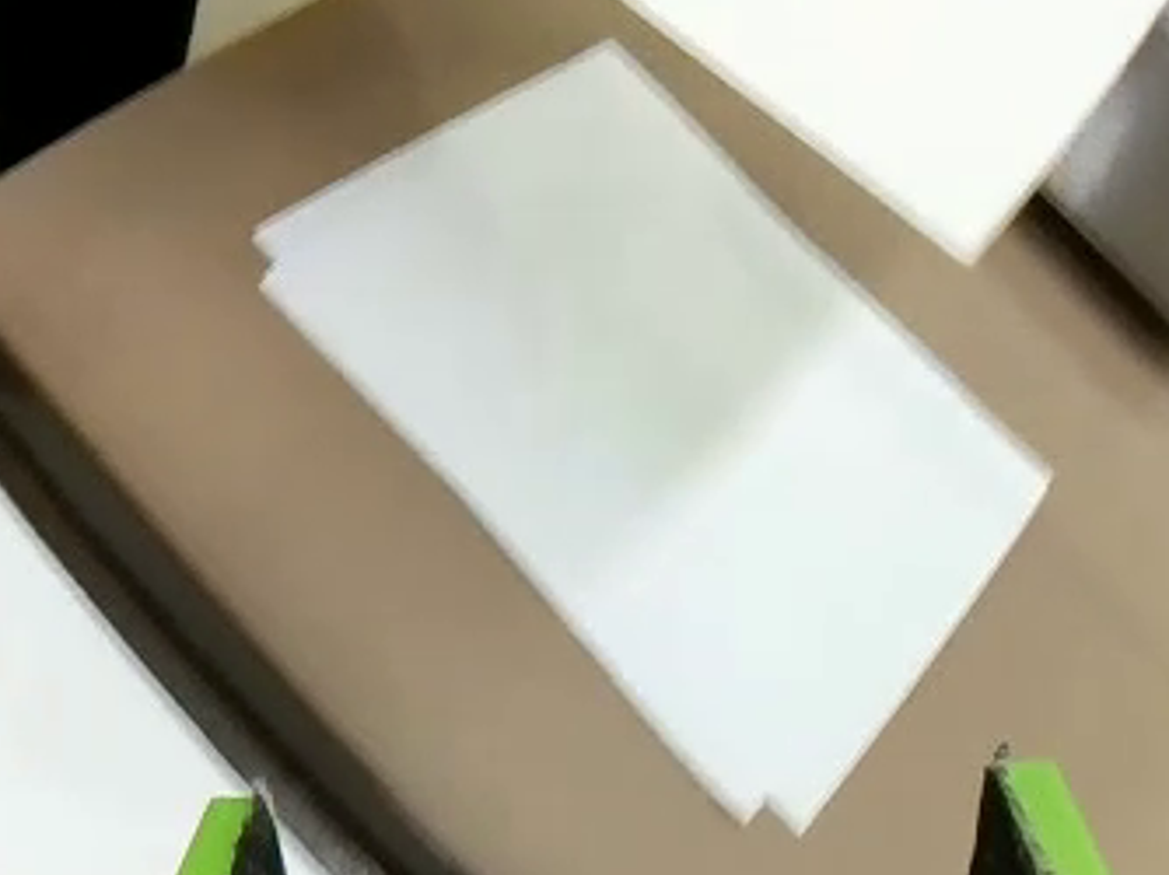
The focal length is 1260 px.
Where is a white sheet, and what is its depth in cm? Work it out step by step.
Location: (750, 488)
Edges: (399, 153), (919, 672)
Size in pixels = √((919 − 399)² + (672 − 153)²) = 735 px
Actual size ≈ 31.1 cm
Distance from the camera = focal length × actual size ÷ size in pixels = 1260 × 31.1 ÷ 735 = 53.3 cm
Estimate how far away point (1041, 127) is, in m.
0.333
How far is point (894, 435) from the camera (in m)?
0.552
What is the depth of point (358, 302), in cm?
49.3
